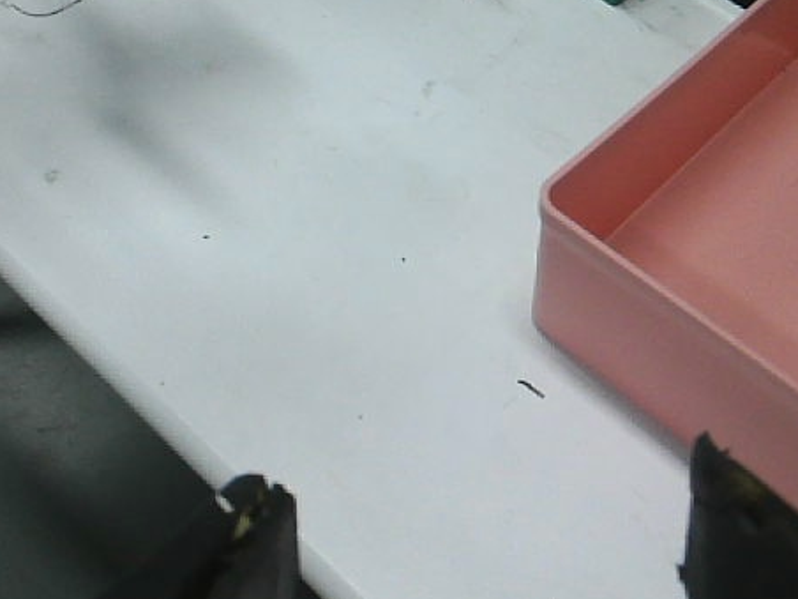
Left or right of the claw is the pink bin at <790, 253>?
Right.
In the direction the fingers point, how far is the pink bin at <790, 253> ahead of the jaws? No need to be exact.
38 cm.
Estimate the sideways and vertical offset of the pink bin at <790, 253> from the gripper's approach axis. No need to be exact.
18 cm right, 8 cm down.
